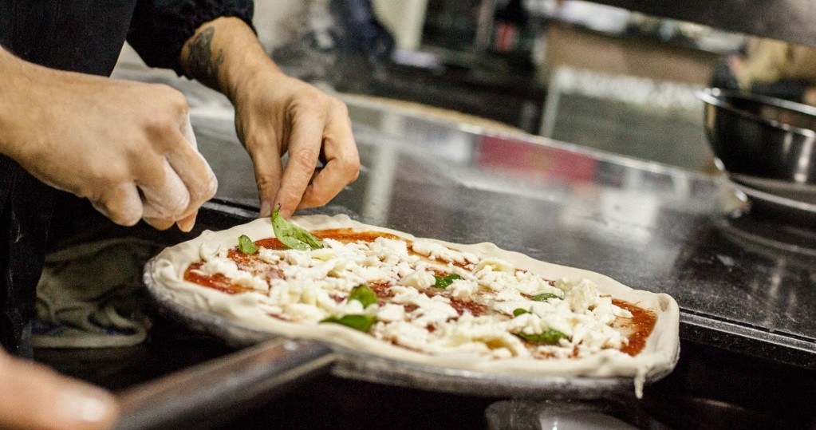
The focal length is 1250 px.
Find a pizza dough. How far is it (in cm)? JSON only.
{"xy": [361, 342], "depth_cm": 69.0}
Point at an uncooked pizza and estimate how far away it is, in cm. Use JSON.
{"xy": [421, 299], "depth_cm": 77.0}
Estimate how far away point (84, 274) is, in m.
0.97
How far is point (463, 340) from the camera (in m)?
0.72
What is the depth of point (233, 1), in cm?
106.4
